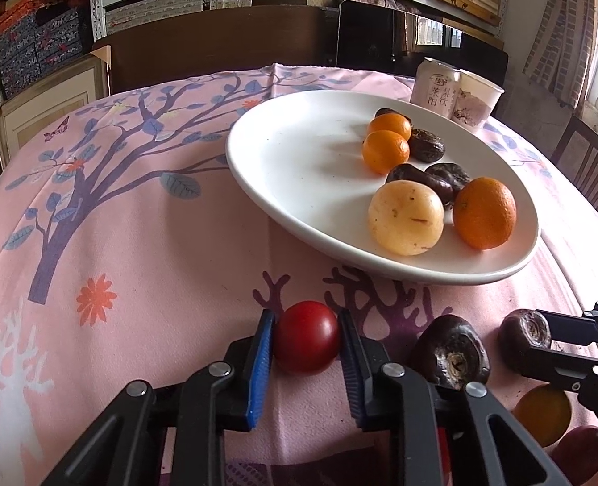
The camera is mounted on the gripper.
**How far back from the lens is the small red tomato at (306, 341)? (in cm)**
10.1 centimeters

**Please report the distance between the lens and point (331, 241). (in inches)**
4.7 inches

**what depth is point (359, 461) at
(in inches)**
3.5 inches

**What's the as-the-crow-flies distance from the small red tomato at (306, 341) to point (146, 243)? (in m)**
0.122 meters

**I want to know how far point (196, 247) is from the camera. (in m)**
0.159 meters

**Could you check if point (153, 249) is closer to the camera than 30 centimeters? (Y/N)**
Y

